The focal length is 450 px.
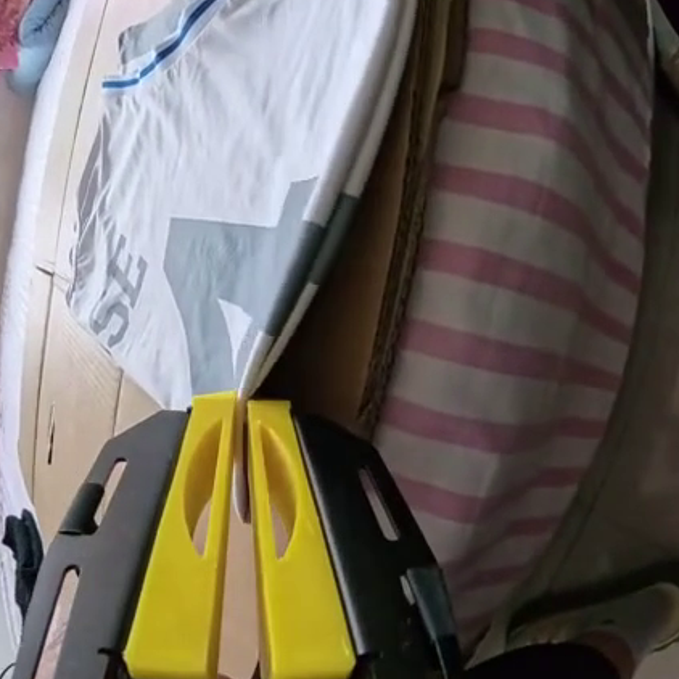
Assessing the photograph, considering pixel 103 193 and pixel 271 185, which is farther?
pixel 103 193

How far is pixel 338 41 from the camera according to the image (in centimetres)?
28.8

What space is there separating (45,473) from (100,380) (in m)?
0.567

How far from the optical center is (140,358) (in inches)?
19.15

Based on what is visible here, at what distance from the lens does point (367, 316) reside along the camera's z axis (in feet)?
0.941

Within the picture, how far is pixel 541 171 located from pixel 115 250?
1.754 feet

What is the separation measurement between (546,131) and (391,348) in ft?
0.632

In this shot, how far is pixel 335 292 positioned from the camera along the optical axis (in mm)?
298

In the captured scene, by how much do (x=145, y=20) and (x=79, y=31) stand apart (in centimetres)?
89.6

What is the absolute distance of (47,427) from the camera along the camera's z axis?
3.124ft

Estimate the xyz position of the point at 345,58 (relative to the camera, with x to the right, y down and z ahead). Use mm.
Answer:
(13, -191, 283)

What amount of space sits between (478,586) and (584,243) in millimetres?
316

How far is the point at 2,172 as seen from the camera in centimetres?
238.6

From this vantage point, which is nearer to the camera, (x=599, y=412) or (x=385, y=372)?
(x=385, y=372)

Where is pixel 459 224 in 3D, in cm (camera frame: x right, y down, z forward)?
(8.1, -7.7, 30.0)

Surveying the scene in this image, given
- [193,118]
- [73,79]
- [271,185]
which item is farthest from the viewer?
[73,79]

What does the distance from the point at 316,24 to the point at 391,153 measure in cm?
13.7

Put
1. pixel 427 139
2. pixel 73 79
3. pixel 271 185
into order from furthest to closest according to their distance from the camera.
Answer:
pixel 73 79
pixel 271 185
pixel 427 139

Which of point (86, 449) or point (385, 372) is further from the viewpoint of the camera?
point (86, 449)

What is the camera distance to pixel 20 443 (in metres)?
1.322

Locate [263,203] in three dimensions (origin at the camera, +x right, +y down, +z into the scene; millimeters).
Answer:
(-58, -111, 356)

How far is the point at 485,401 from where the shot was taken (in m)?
0.307

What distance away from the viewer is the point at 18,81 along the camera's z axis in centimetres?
209.9
